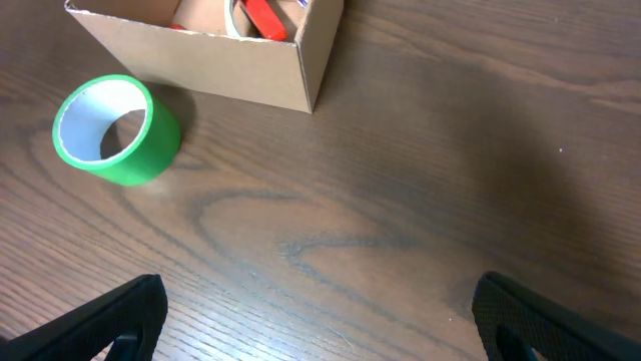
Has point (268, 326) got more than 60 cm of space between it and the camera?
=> no
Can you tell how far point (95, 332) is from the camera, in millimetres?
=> 70 mm
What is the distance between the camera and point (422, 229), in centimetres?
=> 27.3 cm
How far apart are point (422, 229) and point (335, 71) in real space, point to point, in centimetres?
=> 17.4 cm
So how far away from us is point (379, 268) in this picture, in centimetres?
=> 26.7 cm
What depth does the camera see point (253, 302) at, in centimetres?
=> 26.6 cm
